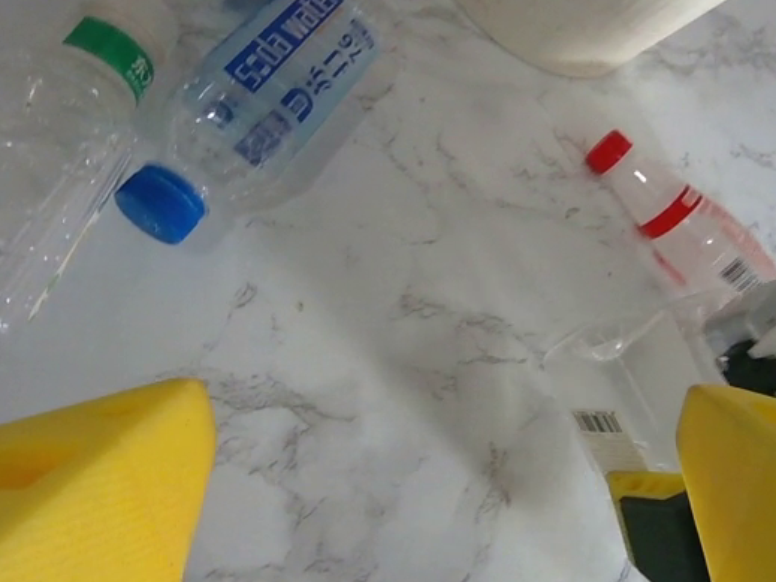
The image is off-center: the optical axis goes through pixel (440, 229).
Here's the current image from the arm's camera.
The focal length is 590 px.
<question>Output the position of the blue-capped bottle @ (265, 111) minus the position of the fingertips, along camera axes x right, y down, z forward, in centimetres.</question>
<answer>[-7.6, -8.0, 15.6]</answer>
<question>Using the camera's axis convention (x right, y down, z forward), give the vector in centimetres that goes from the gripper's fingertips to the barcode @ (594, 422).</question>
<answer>[8.0, 7.2, 21.2]</answer>
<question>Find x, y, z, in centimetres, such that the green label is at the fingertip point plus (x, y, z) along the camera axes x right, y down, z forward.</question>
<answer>[-14.2, -10.8, 14.1]</answer>
